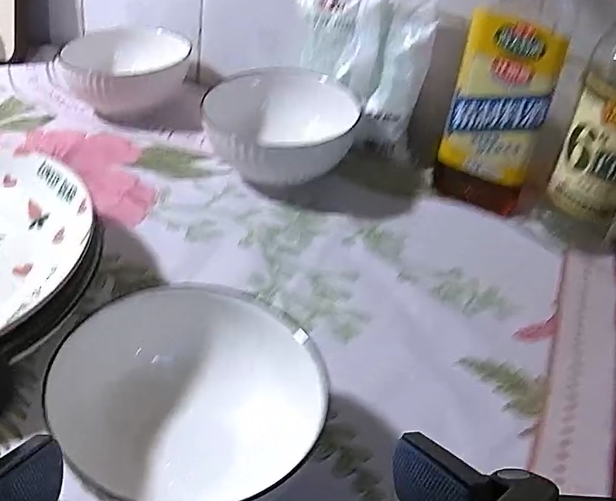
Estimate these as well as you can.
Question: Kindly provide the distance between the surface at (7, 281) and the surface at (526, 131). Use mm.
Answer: ~379 mm

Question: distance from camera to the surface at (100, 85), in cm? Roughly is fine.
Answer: It's about 48 cm away.

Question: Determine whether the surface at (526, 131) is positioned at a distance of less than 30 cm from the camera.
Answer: no

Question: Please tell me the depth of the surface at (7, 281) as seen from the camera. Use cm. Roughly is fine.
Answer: Roughly 32 cm from the viewpoint.

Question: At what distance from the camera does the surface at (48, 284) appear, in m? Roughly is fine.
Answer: It's about 0.30 m away.

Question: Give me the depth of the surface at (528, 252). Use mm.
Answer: Close to 457 mm.

